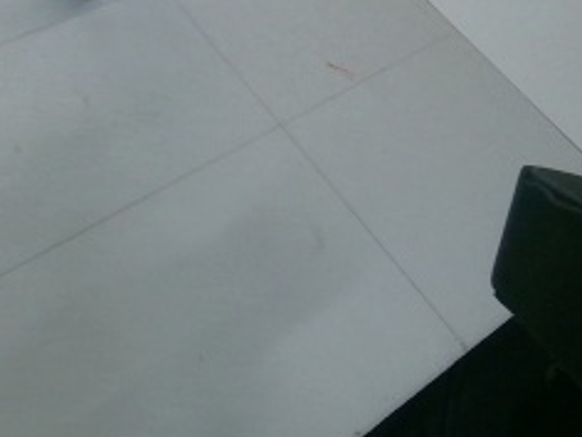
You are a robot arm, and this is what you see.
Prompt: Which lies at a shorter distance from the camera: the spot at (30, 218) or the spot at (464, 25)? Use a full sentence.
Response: From the camera's viewpoint, the closer of the spot at (30, 218) and the spot at (464, 25) is the spot at (30, 218).

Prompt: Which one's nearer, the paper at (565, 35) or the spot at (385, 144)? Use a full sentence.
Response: Of the paper at (565, 35) and the spot at (385, 144), the one in front from the camera's view is the spot at (385, 144).

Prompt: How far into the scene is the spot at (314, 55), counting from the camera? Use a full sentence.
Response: Seen from the camera, the spot at (314, 55) lies at a depth of 237 millimeters.

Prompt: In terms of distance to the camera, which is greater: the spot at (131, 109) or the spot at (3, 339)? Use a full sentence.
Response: Of the spot at (131, 109) and the spot at (3, 339), the one sitting further away is the spot at (131, 109).

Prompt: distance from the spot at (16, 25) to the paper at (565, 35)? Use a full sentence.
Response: The segment joining the spot at (16, 25) and the paper at (565, 35) has a length of 250 millimeters.

